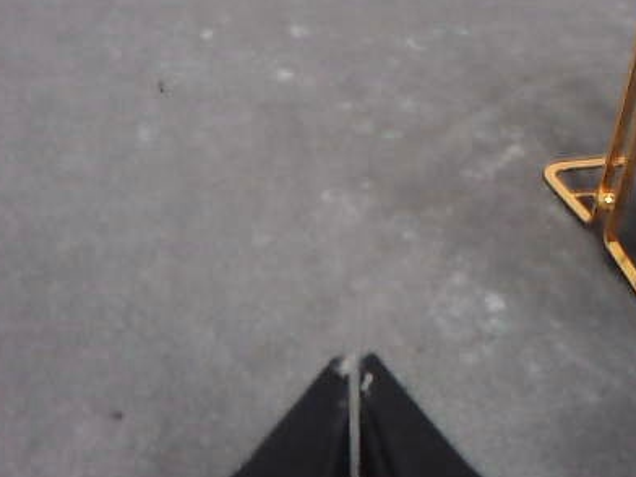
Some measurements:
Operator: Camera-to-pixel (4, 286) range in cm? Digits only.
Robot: 31.6
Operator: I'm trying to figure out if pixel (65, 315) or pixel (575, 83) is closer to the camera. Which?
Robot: pixel (65, 315)
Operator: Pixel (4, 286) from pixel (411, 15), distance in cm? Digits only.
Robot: 37.6
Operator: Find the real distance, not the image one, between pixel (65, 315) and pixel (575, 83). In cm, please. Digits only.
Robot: 34.7
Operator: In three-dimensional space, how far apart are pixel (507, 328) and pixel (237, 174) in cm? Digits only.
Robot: 16.3
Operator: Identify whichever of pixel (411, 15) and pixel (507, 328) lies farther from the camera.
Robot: pixel (411, 15)
